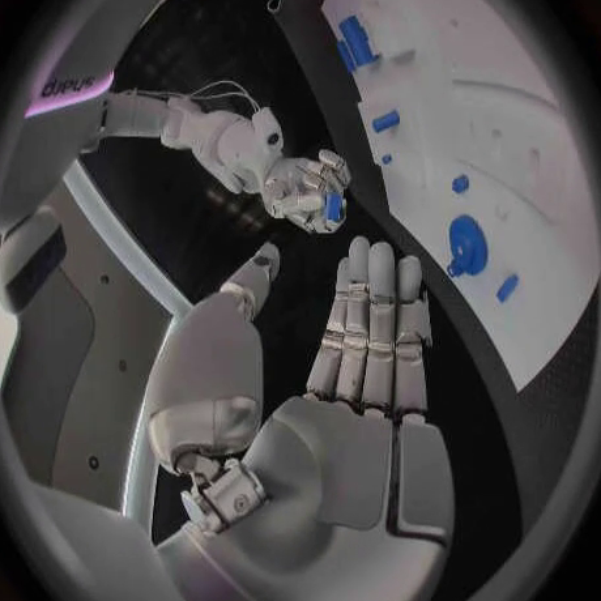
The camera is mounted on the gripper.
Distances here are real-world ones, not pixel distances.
point-to-point distance pixel (x=393, y=225)–pixel (x=375, y=157) = 15.7 cm
pixel (x=365, y=127) z-depth = 26.2 cm
pixel (x=416, y=148) or pixel (x=380, y=200) nearer camera = pixel (x=416, y=148)
pixel (x=414, y=153) z distance from camera = 18.0 cm
pixel (x=375, y=157) z distance from camera = 29.1 cm
sensor-to-pixel (x=426, y=163) distance = 17.1 cm
distance between pixel (x=365, y=127) and pixel (x=380, y=200) = 18.1 cm
pixel (x=393, y=225) camera distance = 39.8 cm
